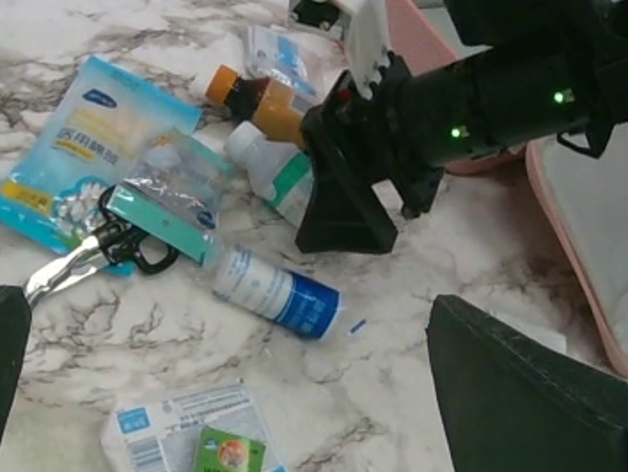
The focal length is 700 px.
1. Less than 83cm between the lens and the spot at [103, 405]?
yes
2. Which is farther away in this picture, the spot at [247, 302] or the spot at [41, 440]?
the spot at [247, 302]
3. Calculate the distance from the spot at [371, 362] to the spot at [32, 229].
23.8cm
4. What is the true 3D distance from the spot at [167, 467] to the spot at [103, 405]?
5.2cm
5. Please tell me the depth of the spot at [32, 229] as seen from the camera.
39.8cm
